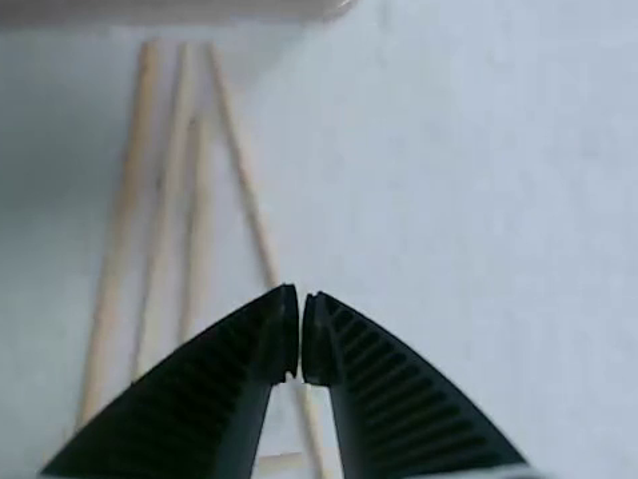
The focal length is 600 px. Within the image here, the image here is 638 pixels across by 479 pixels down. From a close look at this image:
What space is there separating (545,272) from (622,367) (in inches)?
1.68

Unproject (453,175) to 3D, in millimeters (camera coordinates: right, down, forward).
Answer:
(47, -22, 209)

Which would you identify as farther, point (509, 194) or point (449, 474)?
point (509, 194)

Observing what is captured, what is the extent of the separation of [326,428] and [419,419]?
0.123 metres

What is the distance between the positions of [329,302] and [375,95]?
0.101 m

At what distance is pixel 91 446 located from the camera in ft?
0.289

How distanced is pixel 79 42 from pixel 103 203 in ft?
0.186

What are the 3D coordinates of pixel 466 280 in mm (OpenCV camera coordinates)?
(52, 15, 210)

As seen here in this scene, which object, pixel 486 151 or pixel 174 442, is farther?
pixel 486 151

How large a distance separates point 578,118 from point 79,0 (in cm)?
16.8

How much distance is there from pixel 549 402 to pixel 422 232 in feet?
0.243

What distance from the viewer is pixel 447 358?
0.690ft

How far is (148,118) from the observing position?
0.693 ft

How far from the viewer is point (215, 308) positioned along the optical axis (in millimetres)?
213

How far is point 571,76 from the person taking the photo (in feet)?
0.680

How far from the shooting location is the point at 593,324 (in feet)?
0.685

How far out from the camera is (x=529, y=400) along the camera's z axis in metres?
0.210

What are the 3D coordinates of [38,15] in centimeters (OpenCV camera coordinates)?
(-9.2, -7.4, 20.0)

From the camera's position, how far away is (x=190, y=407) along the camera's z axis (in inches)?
3.82

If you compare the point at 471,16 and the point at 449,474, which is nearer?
the point at 449,474

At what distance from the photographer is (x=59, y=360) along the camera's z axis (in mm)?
214
